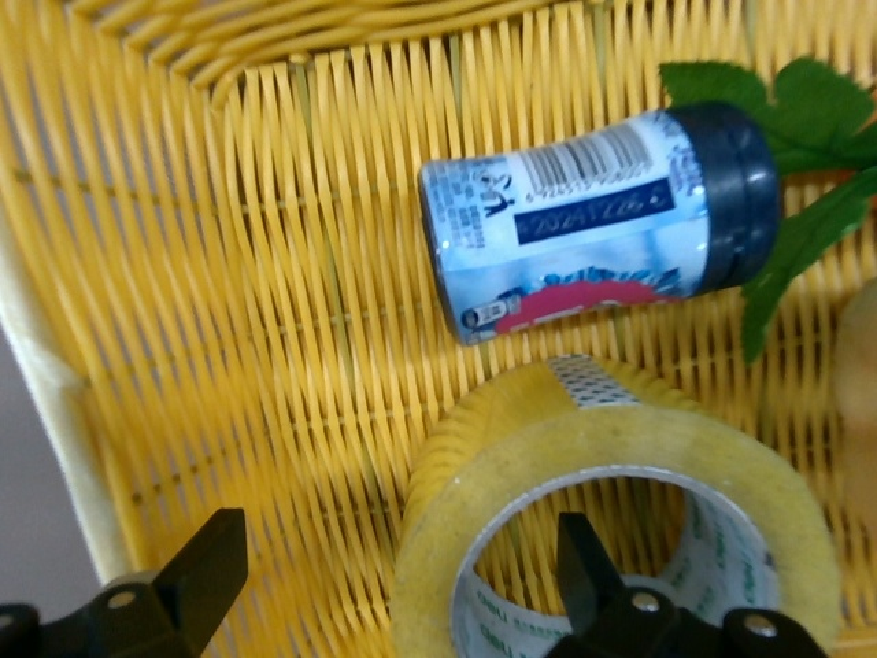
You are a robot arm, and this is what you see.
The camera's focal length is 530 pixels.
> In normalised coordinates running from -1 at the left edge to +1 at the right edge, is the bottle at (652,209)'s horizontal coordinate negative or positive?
positive
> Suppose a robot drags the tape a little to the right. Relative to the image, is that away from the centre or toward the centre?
away from the centre
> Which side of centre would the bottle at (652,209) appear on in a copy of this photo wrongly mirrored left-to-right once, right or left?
left
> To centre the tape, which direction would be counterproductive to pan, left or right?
left
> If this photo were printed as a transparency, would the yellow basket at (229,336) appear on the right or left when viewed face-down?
right
